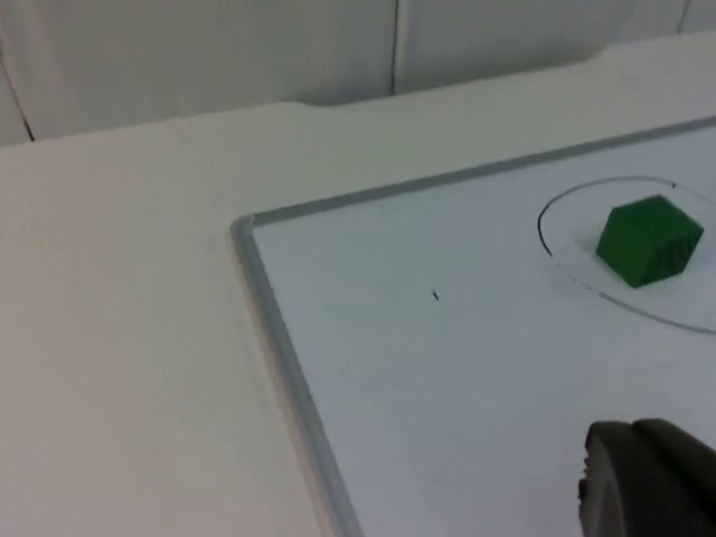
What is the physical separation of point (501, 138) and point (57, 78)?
1.495 feet

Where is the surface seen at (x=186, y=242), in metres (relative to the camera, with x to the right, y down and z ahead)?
(-0.151, -0.033, 0.591)

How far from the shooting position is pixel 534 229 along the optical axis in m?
0.606

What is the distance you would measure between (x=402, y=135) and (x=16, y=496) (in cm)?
48.8

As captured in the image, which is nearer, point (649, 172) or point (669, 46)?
point (649, 172)

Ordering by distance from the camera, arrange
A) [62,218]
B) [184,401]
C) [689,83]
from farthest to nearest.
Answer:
[689,83] > [62,218] > [184,401]

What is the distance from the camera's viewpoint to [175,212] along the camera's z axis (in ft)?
2.035

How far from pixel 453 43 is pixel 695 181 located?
322 mm

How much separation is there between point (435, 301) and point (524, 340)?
0.074 m

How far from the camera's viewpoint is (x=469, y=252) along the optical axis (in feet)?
1.913

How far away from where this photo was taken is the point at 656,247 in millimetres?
522

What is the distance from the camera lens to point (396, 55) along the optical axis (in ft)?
2.644

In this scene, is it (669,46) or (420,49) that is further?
(669,46)

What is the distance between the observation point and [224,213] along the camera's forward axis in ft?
2.035

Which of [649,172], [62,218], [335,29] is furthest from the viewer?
[335,29]

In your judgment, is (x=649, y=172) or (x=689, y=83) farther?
(x=689, y=83)

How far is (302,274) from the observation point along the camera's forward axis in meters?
0.559

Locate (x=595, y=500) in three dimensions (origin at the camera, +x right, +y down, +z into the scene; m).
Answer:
(0.038, 0.036, 0.113)

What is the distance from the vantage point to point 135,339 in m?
0.508

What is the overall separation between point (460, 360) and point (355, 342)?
78 millimetres

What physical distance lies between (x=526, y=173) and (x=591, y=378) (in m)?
0.252

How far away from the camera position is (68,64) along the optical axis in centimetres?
68.7

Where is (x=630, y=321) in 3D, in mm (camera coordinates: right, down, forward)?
(204, 31, 527)
